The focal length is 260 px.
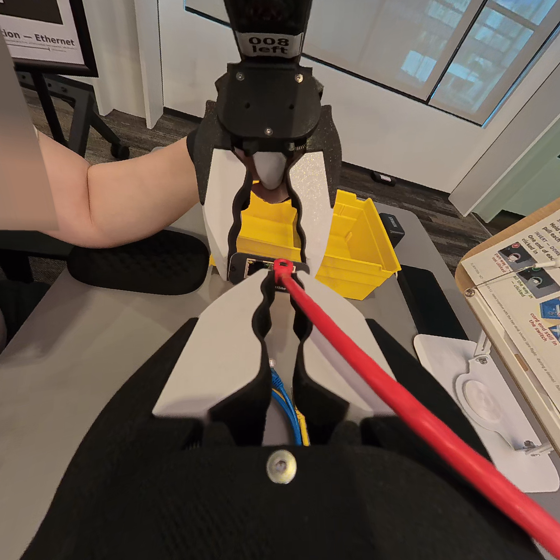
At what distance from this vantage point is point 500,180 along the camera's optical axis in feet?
9.21

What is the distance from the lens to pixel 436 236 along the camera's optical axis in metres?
2.41

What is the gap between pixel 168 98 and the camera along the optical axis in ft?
7.99

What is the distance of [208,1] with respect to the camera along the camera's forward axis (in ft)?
6.71

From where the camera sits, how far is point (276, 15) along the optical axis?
132 millimetres

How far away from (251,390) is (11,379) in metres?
0.34

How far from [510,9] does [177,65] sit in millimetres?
2782

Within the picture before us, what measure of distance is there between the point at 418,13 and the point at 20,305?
3.18 meters

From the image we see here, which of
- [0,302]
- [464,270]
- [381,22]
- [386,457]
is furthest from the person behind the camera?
[381,22]

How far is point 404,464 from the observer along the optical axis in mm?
48

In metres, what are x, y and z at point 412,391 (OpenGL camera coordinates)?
(0.036, -0.030, -0.067)

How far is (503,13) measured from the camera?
2.13 meters

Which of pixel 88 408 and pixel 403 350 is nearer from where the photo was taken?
pixel 403 350

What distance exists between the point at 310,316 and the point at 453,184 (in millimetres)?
3854

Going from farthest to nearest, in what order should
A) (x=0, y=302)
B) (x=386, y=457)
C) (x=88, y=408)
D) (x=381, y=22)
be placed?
(x=381, y=22)
(x=0, y=302)
(x=88, y=408)
(x=386, y=457)

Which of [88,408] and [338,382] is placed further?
[88,408]

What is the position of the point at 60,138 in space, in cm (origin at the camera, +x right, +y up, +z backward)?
(-63.0, 40.2, -76.9)

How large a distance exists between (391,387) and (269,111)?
0.619 ft

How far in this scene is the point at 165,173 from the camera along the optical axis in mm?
305

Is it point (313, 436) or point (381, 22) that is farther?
point (381, 22)

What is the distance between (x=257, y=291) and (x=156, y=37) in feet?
9.45

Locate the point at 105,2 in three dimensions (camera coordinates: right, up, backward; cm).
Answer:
(-118.5, 189.0, -185.8)

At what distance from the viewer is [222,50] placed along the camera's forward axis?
2214 mm
